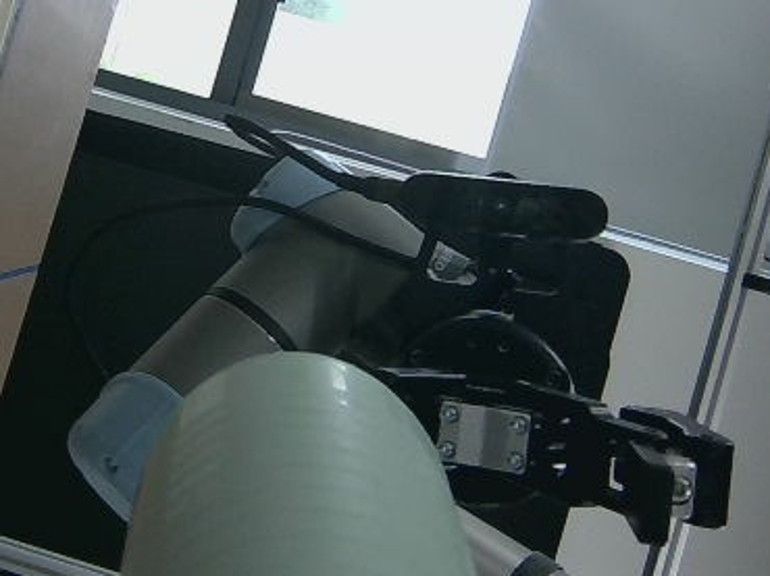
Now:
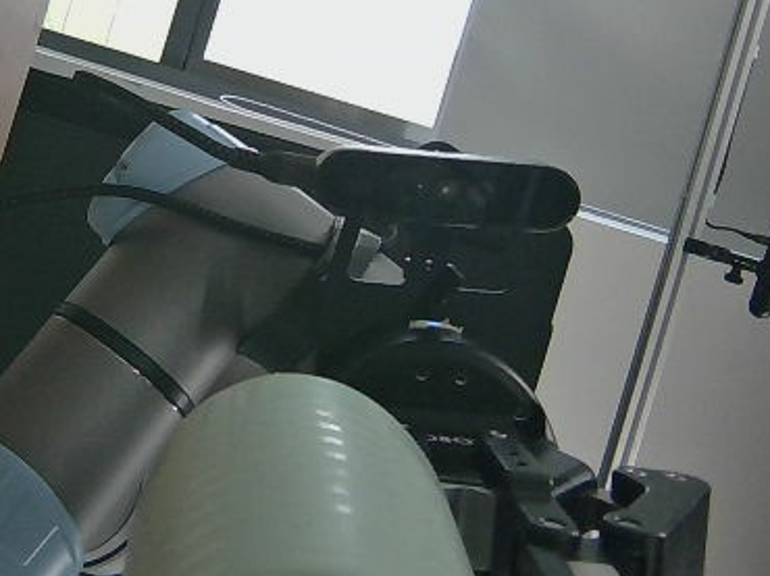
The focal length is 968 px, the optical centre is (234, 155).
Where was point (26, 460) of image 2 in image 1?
moved
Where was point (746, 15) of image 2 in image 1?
out of view
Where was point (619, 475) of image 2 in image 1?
moved
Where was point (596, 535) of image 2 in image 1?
moved
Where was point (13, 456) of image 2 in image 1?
moved
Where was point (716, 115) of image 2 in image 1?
out of view
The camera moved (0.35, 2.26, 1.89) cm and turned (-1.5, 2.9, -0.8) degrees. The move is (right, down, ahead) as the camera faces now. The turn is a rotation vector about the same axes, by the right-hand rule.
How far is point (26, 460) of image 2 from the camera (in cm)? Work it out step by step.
Match in image 1: it moved, so can't triangulate
Estimated depth ≈ 36.6 cm
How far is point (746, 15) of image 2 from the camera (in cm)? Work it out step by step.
Match in image 1: out of view, so can't triangulate
Estimated depth ≈ 132.3 cm
